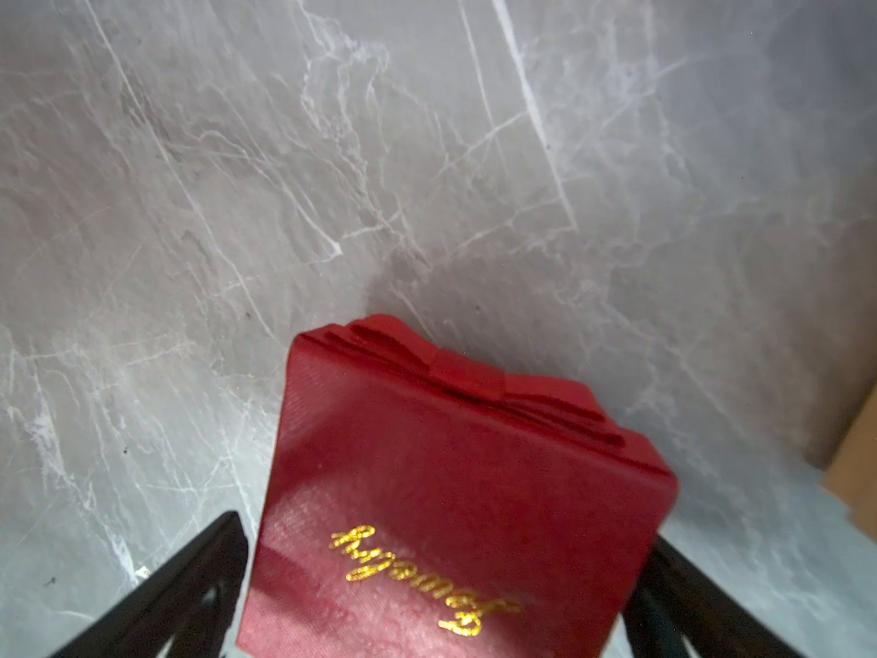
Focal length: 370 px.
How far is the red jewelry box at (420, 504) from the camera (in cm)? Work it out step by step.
Real span ≈ 8.1 cm
Endpoints: (270, 477), (650, 546)
Span in the image = √((650 - 270)² + (546 - 477)²) = 386 px
Distance from the camera = focal length × real span / span in the image = 370 × 8.1 / 386 = 7.8 cm
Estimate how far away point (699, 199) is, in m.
0.09
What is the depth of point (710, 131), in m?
0.09
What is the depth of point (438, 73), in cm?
10.3
